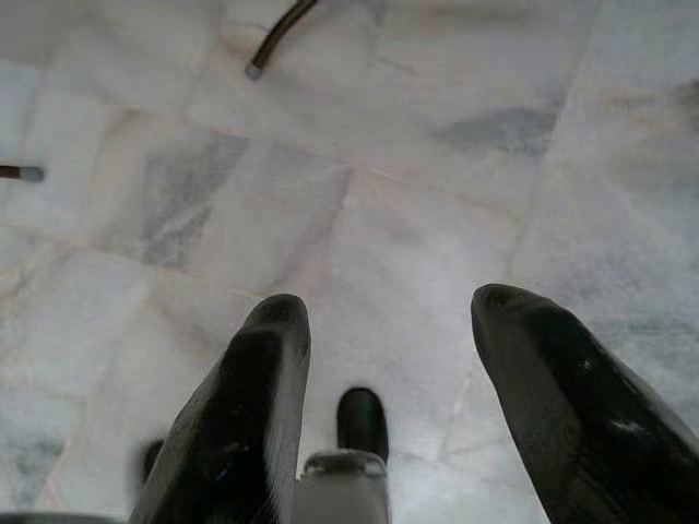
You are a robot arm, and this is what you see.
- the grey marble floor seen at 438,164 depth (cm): 71.5
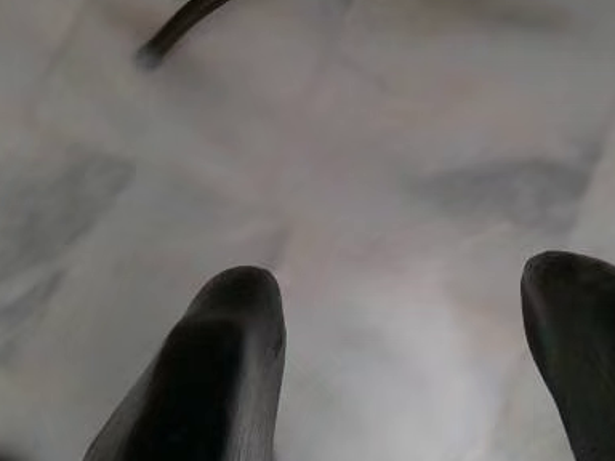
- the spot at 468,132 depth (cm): 75.7
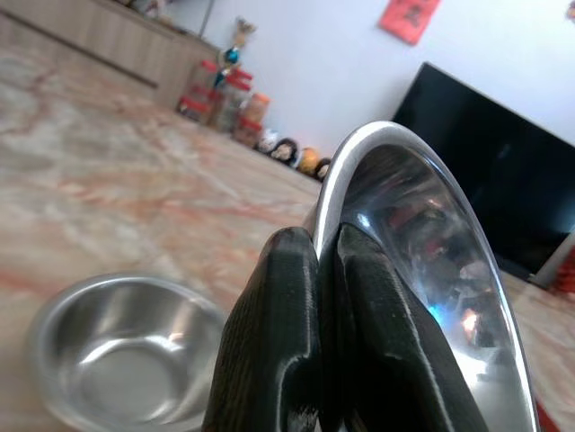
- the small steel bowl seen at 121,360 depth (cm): 22.0
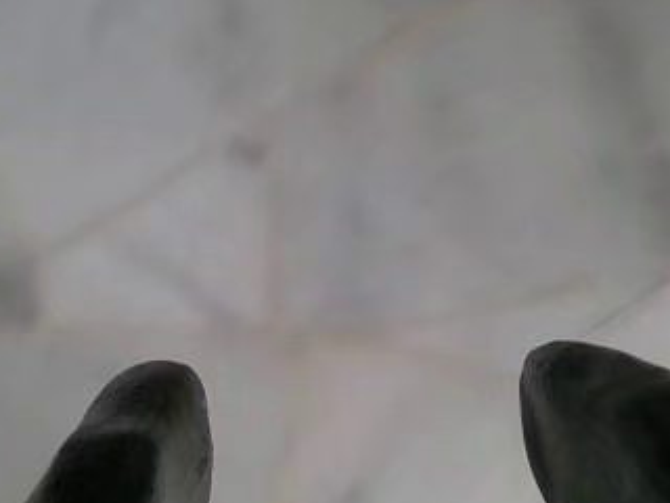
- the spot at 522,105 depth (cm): 84.2
